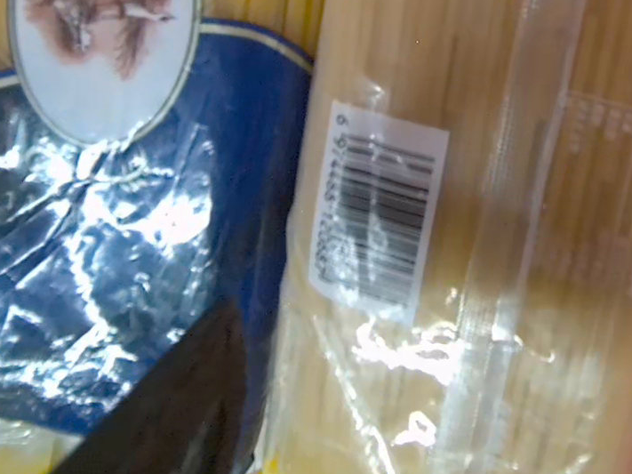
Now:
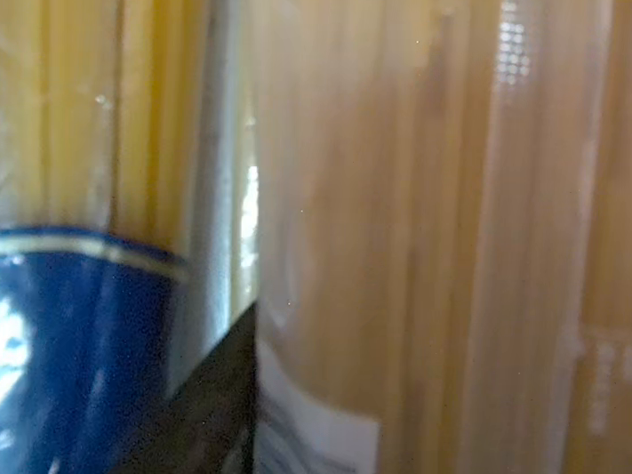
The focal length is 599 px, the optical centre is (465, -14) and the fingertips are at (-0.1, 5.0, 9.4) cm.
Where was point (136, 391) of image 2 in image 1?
[286, 141]
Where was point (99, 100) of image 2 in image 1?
out of view
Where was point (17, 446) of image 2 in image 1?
[217, 154]
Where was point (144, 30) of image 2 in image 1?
out of view
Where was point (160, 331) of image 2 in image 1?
[303, 106]
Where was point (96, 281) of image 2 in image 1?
[270, 63]
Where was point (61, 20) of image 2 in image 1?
out of view
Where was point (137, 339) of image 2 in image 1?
[289, 106]
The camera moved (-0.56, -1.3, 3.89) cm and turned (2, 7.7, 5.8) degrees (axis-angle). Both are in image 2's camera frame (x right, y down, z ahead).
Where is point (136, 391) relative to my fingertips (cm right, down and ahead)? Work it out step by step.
Match in image 1: (286, 141)
Lens distortion: small
Corrected for the turn = (286, 141) rotated by (-2, -7.7, -5.8) degrees = (211, 195)
Parallax in y = 195 - 391 = -196 px
Pixels from centre = 195 - (-14) = 209 px
Depth = (focal length * move down - pixels from centre * move ahead) / parallax = (599 * (-1.3) - 209 * 3.89) / (-196) = (-778.7 - 813.01) / (-196) = -1591.71 / (-196) = 8.1 cm
Right of the camera ≈ -4.4 cm
Down from the camera ≈ 5.2 cm
From the fingertips = (right, down, depth) - fingertips = (-4.4, 5.2, 8.1) - (-0.1, 5.0, 9.4) = (-4.3, 0.2, -1.3) cm
Would closing now pinch that exact spot? maybe
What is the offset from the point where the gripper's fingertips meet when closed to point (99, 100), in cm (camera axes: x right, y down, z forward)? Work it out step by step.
Match in image 1: out of view, so can't triangulate
Depth by eye ≈ 8.1 cm
Right of the camera = (x - centre x) * depth / focal length = (99 - 465) * 8.1 / 599 = -4.9 cm
Down from the camera = (y - centre y) * depth / focal length = (100 - (-14)) * 8.1 / 599 = 1.5 cm
From the fingertips = (right, down, depth) - fingertips = (-4.9, 1.5, 8.1) - (-0.1, 5.0, 9.4) = (-4.8, -3.5, -1.3) cm
Would closing now pinch that exact spot? no
